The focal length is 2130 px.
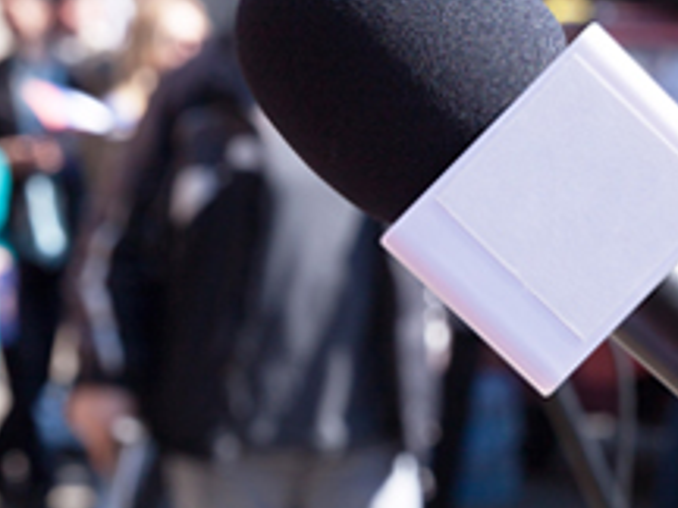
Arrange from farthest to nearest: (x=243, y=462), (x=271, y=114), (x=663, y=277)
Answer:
(x=243, y=462), (x=271, y=114), (x=663, y=277)

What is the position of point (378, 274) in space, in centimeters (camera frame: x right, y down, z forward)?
(7, 4, 399)

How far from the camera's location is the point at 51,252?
320 inches

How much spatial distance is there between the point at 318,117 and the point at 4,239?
6.93 meters

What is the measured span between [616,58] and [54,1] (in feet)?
27.9

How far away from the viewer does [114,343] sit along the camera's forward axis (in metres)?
4.32

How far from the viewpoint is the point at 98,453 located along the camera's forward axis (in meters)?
4.43

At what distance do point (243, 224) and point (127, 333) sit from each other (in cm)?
42

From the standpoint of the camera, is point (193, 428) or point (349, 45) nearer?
point (349, 45)

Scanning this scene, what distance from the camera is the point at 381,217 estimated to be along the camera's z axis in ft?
4.29

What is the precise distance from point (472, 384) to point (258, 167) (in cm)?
395

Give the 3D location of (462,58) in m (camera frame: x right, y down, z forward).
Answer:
(0.07, -0.11, 1.23)

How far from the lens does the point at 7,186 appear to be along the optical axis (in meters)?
7.86

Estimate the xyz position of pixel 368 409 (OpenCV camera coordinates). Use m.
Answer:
(0.06, 0.29, 3.94)

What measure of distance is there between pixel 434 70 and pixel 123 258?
3072mm

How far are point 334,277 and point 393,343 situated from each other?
0.17m

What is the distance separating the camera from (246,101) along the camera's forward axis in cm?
410

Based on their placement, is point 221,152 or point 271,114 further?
point 221,152

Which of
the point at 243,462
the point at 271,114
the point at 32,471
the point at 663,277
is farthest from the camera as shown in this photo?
the point at 32,471

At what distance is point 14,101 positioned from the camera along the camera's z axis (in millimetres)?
8437

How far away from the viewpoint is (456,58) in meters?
1.24

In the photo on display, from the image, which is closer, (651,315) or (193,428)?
(651,315)

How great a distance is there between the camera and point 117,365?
14.2 feet
